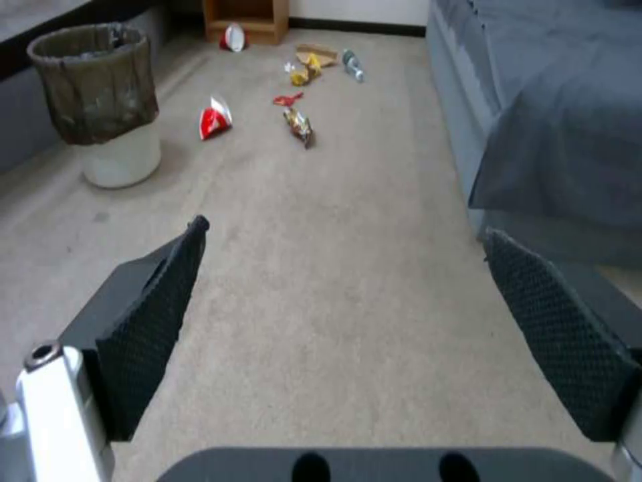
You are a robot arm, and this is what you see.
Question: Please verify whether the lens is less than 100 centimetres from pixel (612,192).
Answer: Yes.

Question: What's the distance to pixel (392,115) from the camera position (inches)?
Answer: 46.6 inches.

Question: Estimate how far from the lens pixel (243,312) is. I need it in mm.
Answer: 608 millimetres.

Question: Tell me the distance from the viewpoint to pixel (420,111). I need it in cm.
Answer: 121.7 centimetres.

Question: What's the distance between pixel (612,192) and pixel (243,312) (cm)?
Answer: 70.5 centimetres.

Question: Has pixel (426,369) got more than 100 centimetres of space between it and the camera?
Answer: No.

